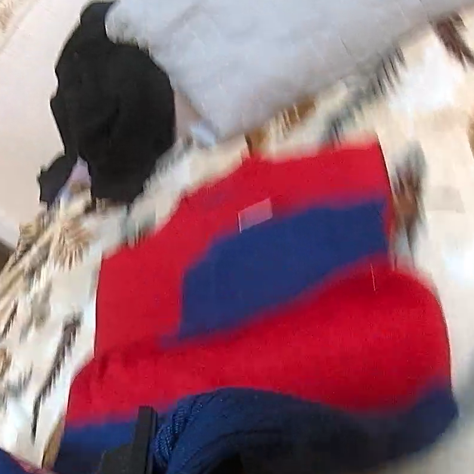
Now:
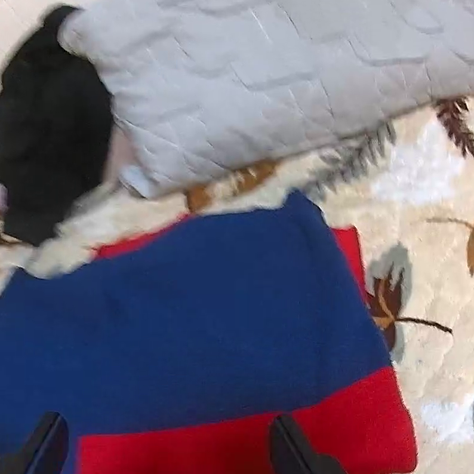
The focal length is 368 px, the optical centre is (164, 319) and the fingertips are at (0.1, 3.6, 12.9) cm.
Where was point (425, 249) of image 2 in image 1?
[436, 144]
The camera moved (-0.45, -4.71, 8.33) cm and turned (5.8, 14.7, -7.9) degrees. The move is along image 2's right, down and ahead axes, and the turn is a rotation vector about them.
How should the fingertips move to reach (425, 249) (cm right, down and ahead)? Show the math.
In image 1: (436, 144)
Lens distortion: too large to triangulate
Estimated depth ≈ 22.5 cm
Right of the camera ≈ 20.0 cm
Down from the camera ≈ -5.4 cm
Offset = (right, down, depth) - fingertips = (20.0, -5.4, 22.5) - (0.1, 3.6, 12.9) = (19.9, -9.0, 9.6) cm
Is that point where the fingertips would close? no
